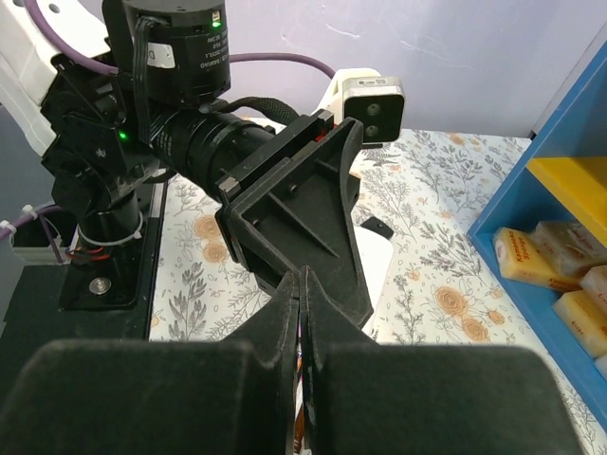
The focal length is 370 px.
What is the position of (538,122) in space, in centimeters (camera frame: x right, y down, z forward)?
(50.3, -23.4, 79.1)

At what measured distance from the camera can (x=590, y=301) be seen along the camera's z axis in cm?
42.4

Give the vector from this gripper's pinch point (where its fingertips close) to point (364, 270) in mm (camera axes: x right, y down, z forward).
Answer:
(33, 1, 45)

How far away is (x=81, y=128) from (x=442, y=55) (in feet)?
1.974

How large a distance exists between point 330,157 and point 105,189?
8.10 inches

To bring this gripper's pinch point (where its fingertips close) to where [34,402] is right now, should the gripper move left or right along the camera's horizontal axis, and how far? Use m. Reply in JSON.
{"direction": "left", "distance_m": 0.021}

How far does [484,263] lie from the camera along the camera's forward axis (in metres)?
0.495

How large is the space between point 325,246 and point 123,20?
0.574 feet

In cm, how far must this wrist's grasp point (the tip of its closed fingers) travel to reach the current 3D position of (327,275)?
3.4

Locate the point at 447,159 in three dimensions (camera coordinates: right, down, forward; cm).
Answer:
(25.4, -12.7, 65.8)

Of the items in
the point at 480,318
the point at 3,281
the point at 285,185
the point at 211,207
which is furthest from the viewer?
the point at 211,207

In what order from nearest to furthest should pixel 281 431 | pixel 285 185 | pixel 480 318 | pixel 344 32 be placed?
pixel 281 431 → pixel 285 185 → pixel 480 318 → pixel 344 32

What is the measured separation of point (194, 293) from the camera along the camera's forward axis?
0.390m

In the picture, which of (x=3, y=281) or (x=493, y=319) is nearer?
(x=3, y=281)

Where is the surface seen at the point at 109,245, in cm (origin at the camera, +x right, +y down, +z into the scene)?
(-20.7, 1.5, 39.4)

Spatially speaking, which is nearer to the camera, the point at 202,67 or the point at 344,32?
the point at 202,67

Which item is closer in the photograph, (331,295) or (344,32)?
(331,295)

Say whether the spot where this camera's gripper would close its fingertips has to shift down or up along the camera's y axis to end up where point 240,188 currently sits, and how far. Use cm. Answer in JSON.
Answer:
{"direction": "up", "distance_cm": 4.1}

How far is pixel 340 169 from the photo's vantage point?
0.204m

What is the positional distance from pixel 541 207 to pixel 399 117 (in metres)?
0.337

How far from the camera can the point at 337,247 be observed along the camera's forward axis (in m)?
0.189

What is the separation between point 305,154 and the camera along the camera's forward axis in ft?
0.680

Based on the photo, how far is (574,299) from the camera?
1.396 feet

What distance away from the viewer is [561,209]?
0.493 m

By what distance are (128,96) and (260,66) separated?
407mm

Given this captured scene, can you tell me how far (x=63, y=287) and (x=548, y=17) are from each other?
0.823 m

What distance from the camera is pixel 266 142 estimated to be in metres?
0.213
